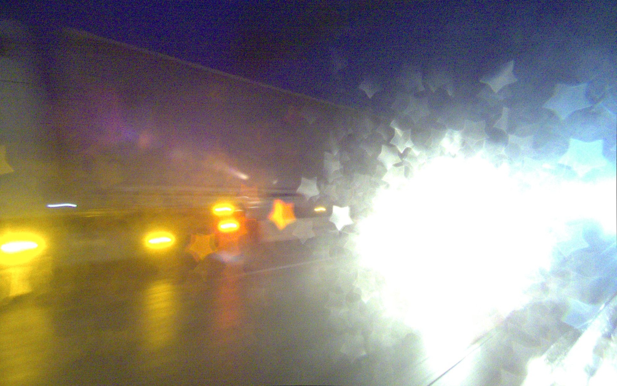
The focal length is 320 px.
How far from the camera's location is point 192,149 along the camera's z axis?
6.39 meters

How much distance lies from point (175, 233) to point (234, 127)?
2.47 metres

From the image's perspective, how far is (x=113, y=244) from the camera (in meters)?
5.55

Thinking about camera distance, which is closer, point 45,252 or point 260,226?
point 45,252

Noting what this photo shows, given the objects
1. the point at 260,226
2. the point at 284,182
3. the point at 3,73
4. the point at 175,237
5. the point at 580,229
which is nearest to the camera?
the point at 3,73

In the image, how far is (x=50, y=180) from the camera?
496 cm

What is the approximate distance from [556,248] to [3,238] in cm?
1187

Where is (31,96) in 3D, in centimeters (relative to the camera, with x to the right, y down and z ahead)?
(-416, -136, 487)

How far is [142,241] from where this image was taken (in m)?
5.82

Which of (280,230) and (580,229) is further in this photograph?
(580,229)

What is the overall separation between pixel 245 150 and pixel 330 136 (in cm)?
282

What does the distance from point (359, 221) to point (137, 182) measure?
6.30 meters

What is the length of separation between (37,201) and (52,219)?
34cm

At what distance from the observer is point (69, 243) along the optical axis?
507 cm

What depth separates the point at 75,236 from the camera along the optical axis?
512 cm

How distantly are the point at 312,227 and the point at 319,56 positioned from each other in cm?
756

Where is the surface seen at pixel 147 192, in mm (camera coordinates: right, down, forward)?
(-2878, 50, 5850)

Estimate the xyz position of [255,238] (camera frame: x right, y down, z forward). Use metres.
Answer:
(-1.12, 1.10, 7.37)

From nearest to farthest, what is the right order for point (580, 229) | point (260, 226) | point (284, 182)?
point (260, 226), point (284, 182), point (580, 229)

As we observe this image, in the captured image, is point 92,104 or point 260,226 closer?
point 92,104

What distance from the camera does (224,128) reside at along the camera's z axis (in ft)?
22.5

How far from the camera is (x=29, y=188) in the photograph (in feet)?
15.8

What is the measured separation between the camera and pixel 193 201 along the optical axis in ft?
21.1
